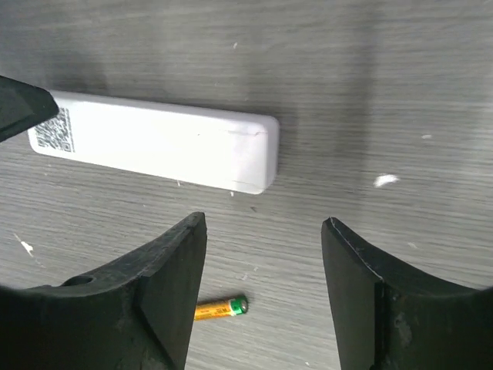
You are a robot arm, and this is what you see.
L/R offset to the white plastic battery cover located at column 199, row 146 from the tips? Answer in a sentence.
The left/right displacement of the white plastic battery cover relative to the tool tip is 1.2 inches to the left.

In the approach direction, what's the distance between the fingertips and the white plastic battery cover? Answer in a sentence.
To be level with the white plastic battery cover, the gripper must still advance 1.4 inches.

